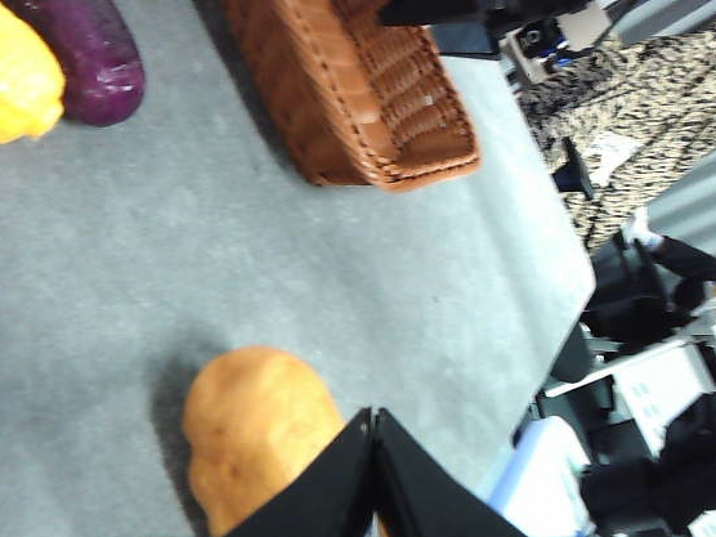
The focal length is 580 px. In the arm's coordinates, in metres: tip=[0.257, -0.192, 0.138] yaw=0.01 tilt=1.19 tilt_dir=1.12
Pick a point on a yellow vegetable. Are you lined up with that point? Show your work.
Yellow vegetable: at (262, 417)
Spot straight below the gripper: (102, 533)
Gap right in the picture ≈ 0.023 m
Gap up in the picture ≈ 0.035 m
Picture right, in the arm's axes = (cos(yaw), sin(yaw)) = (cos(0.01), sin(0.01)) = (1.000, 0.010)
Picture up, in the arm's axes = (-sin(yaw), cos(yaw)) = (-0.010, 1.000)
Move = gap right * picture right + gap up * picture up = 0.023 * (1.000, 0.010) + 0.035 * (-0.010, 1.000) = (0.023, 0.035) m
Target = tip + move = (0.257, -0.192) + (0.023, 0.035) = (0.280, -0.157) m
Distance to move = sqrt(0.023^2 + 0.035^2) = 0.042 m
Lined up (within 0.02 m)? 0.042 >= 0.02, so no
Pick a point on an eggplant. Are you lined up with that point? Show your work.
Eggplant: at (86, 35)
Spot straight below the gripper: (102, 533)
Gap right in the picture ≈ -0.075 m
Gap up in the picture ≈ 0.164 m
Picture right, in the arm's axes = (cos(yaw), sin(yaw)) = (cos(0.01), sin(0.01)) = (1.000, 0.010)
Picture up, in the arm's axes = (-sin(yaw), cos(yaw)) = (-0.010, 1.000)
Move = gap right * picture right + gap up * picture up = -0.075 * (1.000, 0.010) + 0.164 * (-0.010, 1.000) = (-0.077, 0.163) m
Target = tip + move = (0.257, -0.192) + (-0.077, 0.163) = (0.180, -0.029) m
Distance to move = sqrt((-0.077)^2 + 0.163^2) = 0.180 m
Lined up (within 0.02 m)? 0.180 >= 0.02, so no
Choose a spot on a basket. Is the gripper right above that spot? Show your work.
Basket: at (350, 70)
Spot straight below the gripper: (102, 533)
Gap right in the picture ≈ 0.090 m
Gap up in the picture ≈ 0.361 m
Picture right, in the arm's axes = (cos(yaw), sin(yaw)) = (cos(0.01), sin(0.01)) = (1.000, 0.010)
Picture up, in the arm's axes = (-sin(yaw), cos(yaw)) = (-0.010, 1.000)
Move = gap right * picture right + gap up * picture up = 0.090 * (1.000, 0.010) + 0.361 * (-0.010, 1.000) = (0.086, 0.362) m
Target = tip + move = (0.257, -0.192) + (0.086, 0.362) = (0.343, 0.170) m
Distance to move = sqrt(0.086^2 + 0.362^2) = 0.372 m
Lined up (within 0.02 m)? 0.372 >= 0.02, so no
